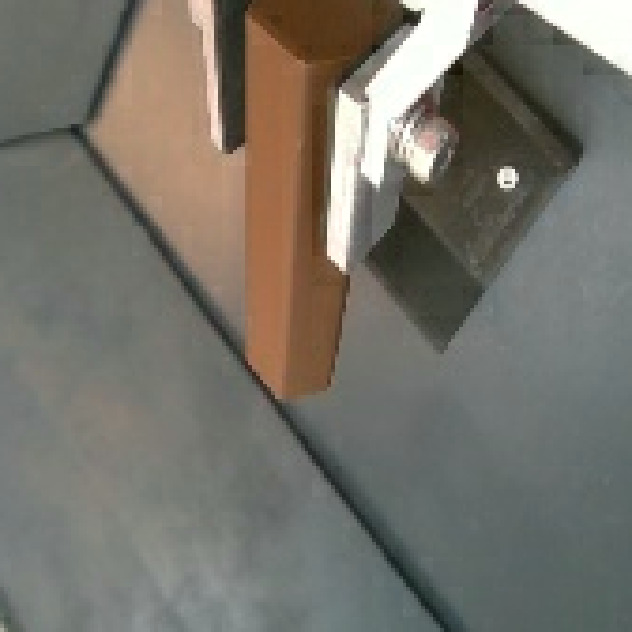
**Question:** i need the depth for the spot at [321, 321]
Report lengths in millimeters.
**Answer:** 166 mm from the camera.

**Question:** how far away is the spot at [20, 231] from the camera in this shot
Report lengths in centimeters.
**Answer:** 43.8 cm or so.

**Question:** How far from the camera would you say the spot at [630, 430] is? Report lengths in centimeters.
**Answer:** Depth: 33.6 cm.

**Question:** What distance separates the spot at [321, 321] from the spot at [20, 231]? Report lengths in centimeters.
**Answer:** It's about 36.1 cm.

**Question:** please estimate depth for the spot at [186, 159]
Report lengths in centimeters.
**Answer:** It's roughly 42.7 cm from the lens.

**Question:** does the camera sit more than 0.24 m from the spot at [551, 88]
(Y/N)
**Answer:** Y

